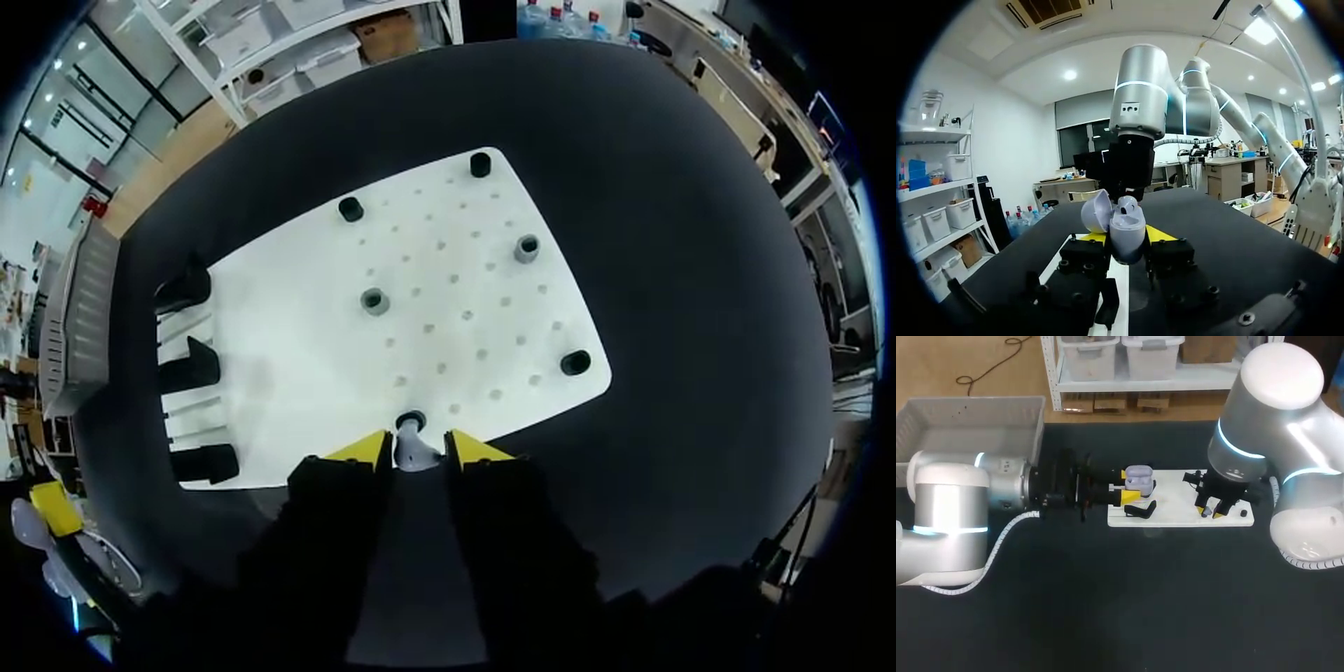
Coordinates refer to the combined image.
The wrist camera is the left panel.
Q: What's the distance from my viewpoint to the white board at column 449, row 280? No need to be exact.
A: 15 cm
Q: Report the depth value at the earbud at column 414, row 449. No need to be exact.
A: 9 cm
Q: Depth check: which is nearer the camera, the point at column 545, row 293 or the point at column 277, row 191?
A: The point at column 545, row 293
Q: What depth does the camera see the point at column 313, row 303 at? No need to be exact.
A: 15 cm
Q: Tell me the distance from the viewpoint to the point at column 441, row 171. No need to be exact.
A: 16 cm
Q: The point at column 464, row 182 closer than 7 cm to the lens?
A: No
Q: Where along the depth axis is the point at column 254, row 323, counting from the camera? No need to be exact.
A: 16 cm
